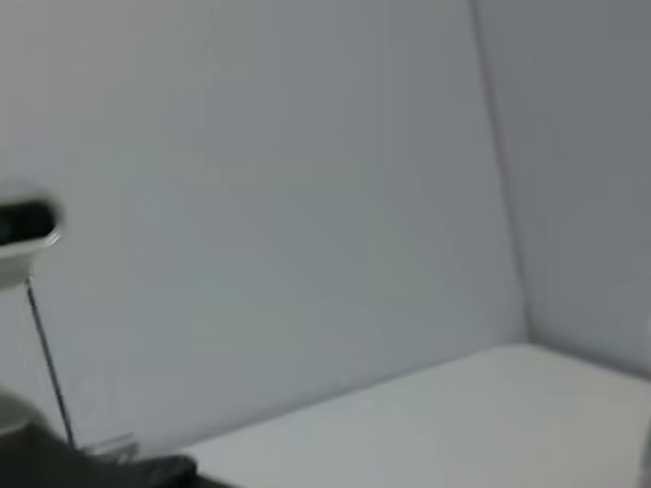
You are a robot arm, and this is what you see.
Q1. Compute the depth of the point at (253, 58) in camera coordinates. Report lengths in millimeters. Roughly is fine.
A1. 851 mm.

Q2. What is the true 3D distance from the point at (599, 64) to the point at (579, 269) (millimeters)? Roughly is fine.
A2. 171 mm.

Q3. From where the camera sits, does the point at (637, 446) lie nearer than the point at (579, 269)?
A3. Yep.

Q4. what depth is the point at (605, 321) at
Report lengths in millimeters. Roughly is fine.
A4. 859 mm.

